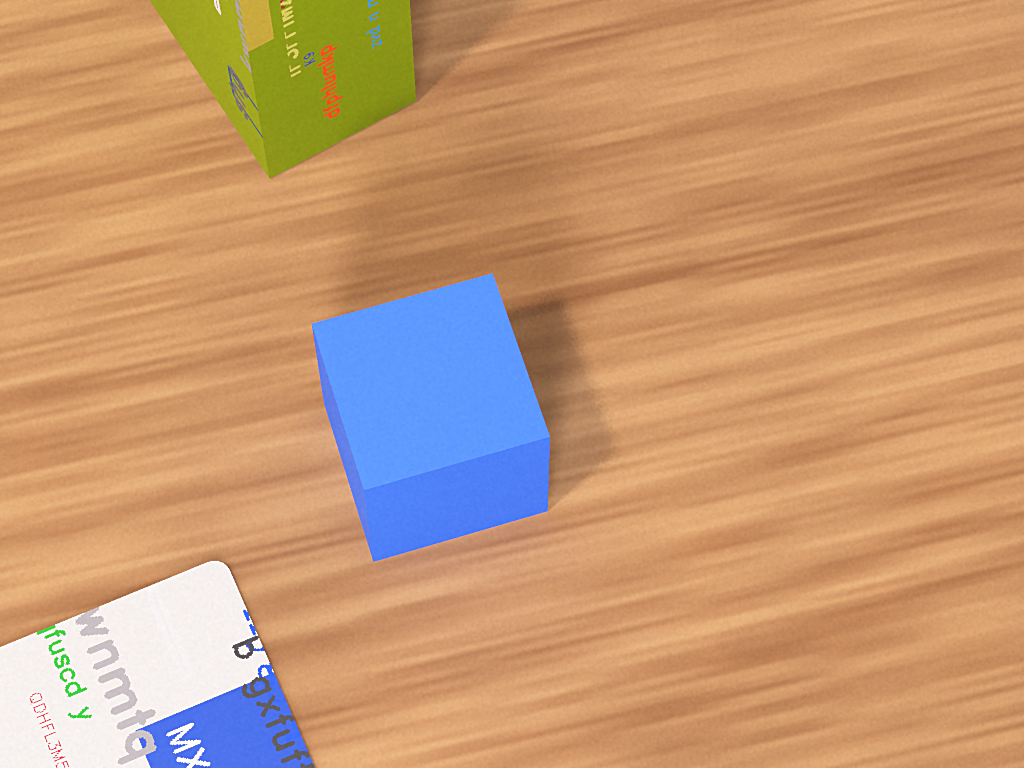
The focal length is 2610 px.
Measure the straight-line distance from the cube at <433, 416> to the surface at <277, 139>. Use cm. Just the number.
8.1
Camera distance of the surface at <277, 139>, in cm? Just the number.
52.2
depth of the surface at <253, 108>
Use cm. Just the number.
51.2
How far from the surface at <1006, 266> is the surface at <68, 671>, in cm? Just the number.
20.2
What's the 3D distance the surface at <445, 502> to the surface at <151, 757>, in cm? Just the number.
7.2
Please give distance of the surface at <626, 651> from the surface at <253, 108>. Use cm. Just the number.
12.9
